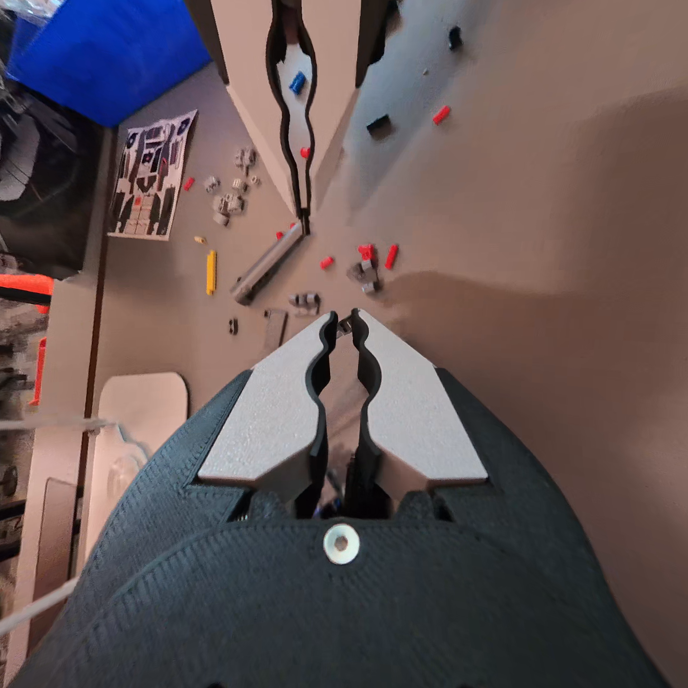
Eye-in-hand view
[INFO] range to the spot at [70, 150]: 41.3 cm
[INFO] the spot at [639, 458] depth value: 12.7 cm
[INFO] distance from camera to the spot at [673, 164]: 13.2 cm
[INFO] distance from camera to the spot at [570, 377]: 14.2 cm
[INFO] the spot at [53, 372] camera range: 43.7 cm
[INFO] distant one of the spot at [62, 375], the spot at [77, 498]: the spot at [62, 375]
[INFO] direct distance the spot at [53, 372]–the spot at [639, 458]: 64.8 cm
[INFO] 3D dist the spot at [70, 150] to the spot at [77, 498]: 47.7 cm
